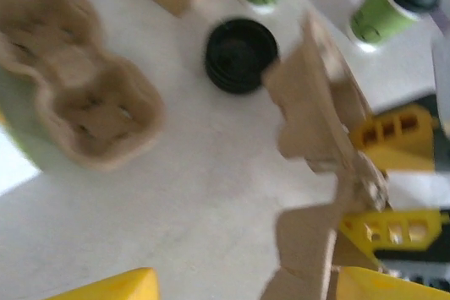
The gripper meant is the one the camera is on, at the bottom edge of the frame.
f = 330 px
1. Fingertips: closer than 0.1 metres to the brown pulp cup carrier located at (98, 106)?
No.
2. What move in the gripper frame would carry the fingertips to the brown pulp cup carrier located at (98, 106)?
Left by 0.157 metres, down by 0.031 metres, forward by 0.277 metres.
